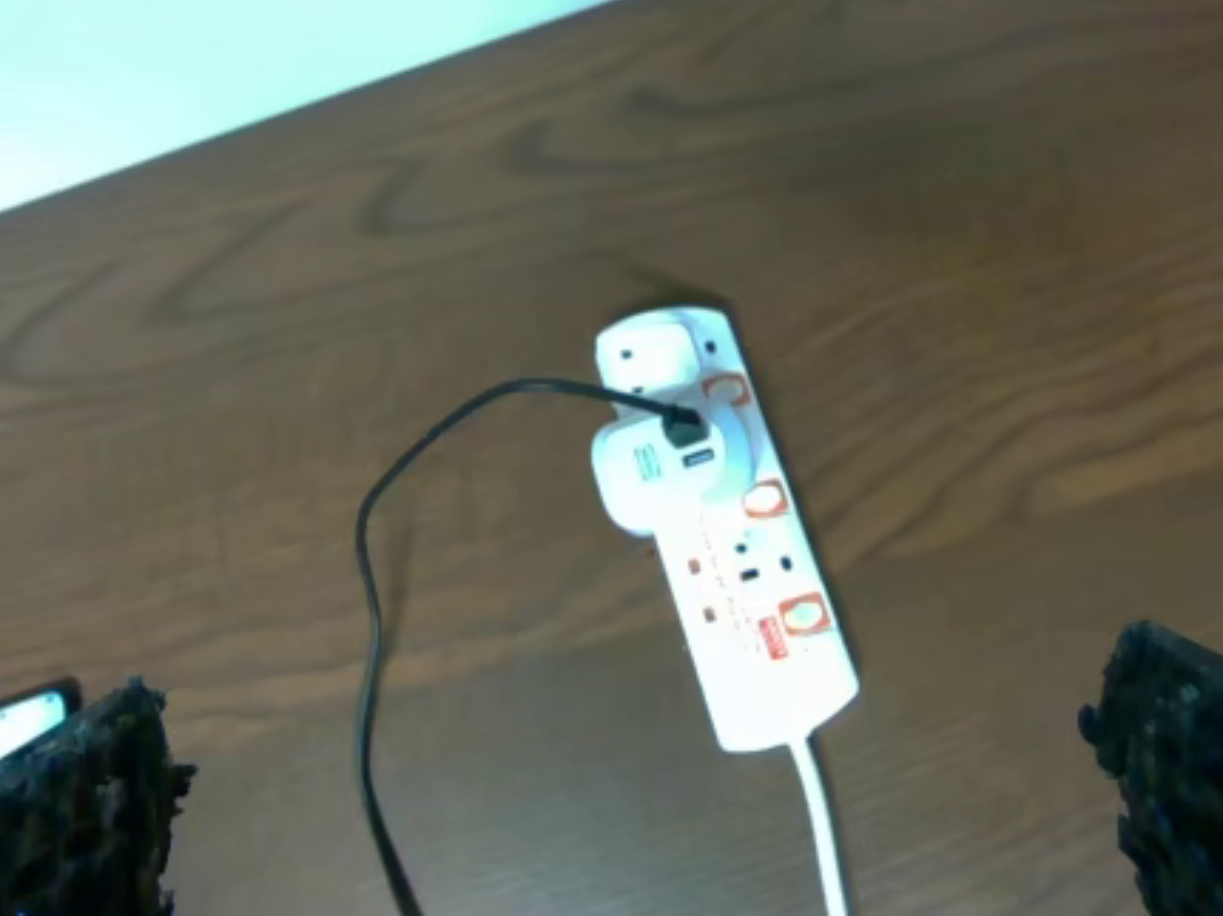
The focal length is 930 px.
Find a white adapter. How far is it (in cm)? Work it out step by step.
Location: (695, 485)
Opposite edges: (685, 633), (821, 583)
Apparent size = √((821 − 685)² + (633 − 583)²) = 145 px
Actual size ≈ 6.5 cm
Depth = focal length × actual size / apparent size = 930 × 6.5 / 145 = 41.7 cm
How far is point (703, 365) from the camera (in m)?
0.445
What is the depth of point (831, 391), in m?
0.461
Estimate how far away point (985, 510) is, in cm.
43.3
